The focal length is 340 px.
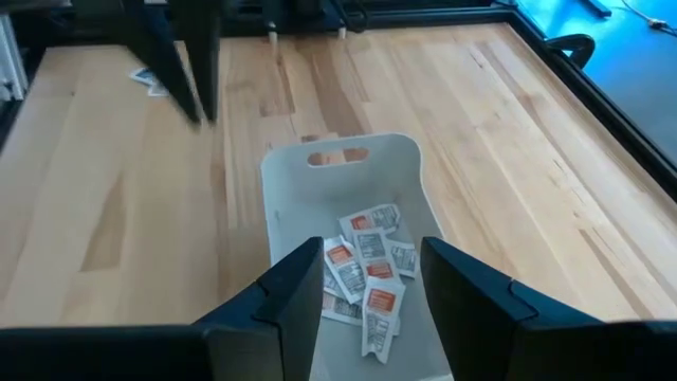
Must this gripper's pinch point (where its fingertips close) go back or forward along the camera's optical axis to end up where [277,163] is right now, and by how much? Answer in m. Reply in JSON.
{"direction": "forward", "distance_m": 0.184}

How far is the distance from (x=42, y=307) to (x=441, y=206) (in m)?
0.367

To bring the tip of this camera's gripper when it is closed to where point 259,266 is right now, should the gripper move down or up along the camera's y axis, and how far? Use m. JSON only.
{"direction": "down", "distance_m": 0.051}

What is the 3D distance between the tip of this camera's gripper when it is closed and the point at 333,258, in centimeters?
20.7

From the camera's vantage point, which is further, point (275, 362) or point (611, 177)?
point (611, 177)

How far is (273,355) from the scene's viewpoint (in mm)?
55

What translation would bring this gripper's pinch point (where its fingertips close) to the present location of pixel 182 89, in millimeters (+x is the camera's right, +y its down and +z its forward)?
(-103, -75, 83)

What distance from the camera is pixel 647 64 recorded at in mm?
2182

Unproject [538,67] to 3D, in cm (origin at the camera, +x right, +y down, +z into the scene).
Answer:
(30.4, -19.2, 53.3)

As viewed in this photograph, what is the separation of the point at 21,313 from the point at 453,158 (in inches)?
16.98

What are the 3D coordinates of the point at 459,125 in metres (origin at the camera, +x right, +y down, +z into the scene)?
(0.147, -0.083, 0.441)

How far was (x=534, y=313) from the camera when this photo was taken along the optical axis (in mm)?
59

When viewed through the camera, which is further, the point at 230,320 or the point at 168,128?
the point at 168,128

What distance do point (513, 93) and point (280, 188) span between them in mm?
373

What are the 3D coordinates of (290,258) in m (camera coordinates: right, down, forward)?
(-0.014, 0.018, 0.087)

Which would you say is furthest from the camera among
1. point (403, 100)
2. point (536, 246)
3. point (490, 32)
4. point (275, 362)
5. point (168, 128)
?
point (490, 32)

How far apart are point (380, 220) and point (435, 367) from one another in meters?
0.137

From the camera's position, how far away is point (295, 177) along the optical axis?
0.317 metres

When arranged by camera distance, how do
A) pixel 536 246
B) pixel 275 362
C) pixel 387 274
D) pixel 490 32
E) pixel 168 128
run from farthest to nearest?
pixel 490 32 > pixel 168 128 > pixel 536 246 > pixel 387 274 > pixel 275 362

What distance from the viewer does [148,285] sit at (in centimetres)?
29.1

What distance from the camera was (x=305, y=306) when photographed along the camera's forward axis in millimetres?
77

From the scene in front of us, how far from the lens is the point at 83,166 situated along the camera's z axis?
357mm

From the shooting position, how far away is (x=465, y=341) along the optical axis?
7.6 centimetres

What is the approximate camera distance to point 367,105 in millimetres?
450

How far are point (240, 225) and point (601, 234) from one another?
0.373 meters

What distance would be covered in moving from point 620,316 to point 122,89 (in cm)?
59.8
